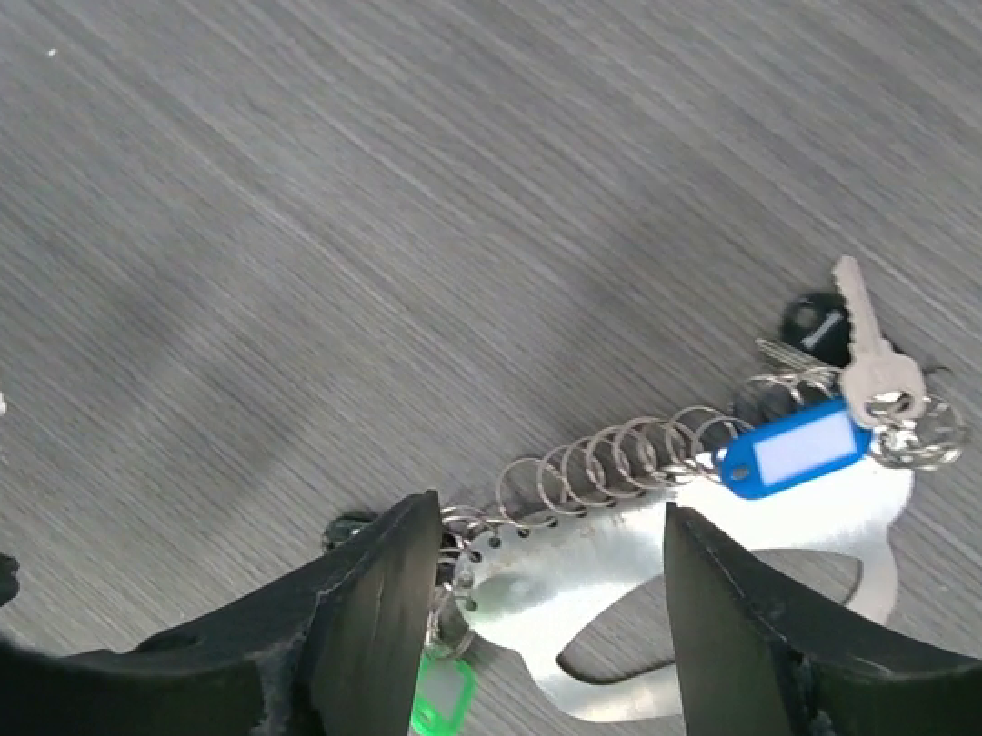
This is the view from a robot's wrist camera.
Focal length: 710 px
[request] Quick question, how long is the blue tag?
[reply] 1.7 inches
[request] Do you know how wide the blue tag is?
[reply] 0.8 inches
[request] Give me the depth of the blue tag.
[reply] 8.2 inches
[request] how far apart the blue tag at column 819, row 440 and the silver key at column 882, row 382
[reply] 1.0 inches
